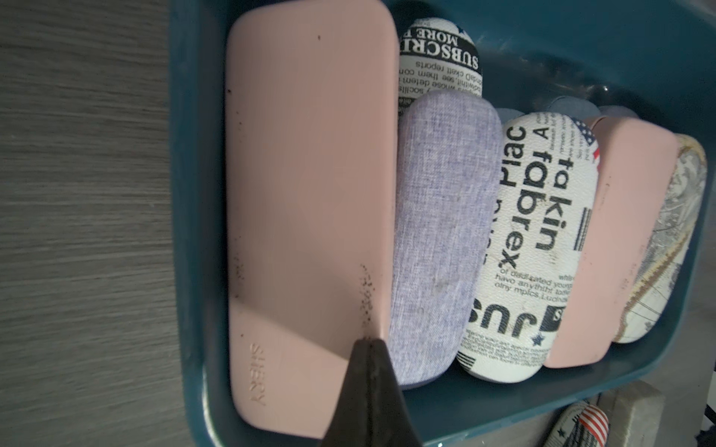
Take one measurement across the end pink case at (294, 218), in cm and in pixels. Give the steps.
Real size ≈ 6.4 cm
Endpoints: (227, 217), (394, 220)
Size in pixels = √((394 − 227)² + (220 − 217)²) = 167 px
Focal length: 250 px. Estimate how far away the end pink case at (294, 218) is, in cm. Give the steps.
Distance from the camera = focal length × real size / size in pixels = 250 × 6.4 / 167 = 9.6 cm
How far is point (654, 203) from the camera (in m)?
0.161
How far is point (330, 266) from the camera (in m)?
0.092
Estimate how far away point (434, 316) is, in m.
0.122
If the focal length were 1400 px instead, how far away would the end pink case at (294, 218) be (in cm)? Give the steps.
Distance from the camera = focal length × real size / size in pixels = 1400 × 6.4 / 167 = 53.7 cm
